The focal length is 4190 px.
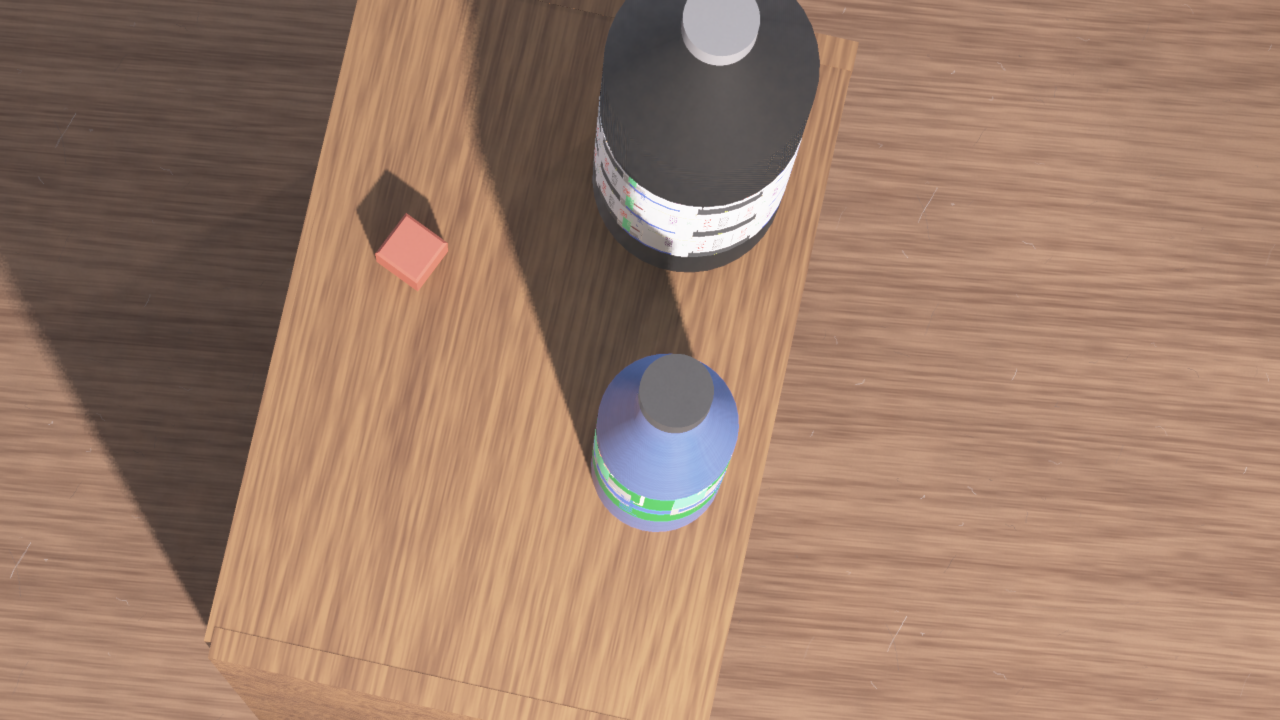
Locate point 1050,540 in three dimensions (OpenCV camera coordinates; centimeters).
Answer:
(22.6, 9.9, 230.7)

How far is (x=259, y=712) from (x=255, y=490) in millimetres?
332

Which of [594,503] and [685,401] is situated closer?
[685,401]

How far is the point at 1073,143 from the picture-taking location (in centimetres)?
234.3

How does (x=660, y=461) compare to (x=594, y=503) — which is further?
(x=594, y=503)

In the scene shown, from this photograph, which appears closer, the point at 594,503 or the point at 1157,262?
the point at 594,503

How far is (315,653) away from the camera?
74.42 inches

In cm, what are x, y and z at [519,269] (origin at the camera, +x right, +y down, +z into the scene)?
(-5.5, -4.1, 192.1)

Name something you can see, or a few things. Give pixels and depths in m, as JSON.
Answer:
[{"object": "block", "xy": [411, 252], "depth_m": 1.897}]

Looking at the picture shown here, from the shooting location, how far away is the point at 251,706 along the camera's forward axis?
217.2 centimetres

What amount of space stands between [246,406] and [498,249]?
1.375ft

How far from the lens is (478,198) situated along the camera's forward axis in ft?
6.32

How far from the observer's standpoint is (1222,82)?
2351mm

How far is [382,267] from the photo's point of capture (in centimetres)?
191.9

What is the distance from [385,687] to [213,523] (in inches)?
16.81

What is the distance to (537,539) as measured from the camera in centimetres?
190.2

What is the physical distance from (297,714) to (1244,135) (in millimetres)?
630

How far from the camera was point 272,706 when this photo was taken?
2133 millimetres
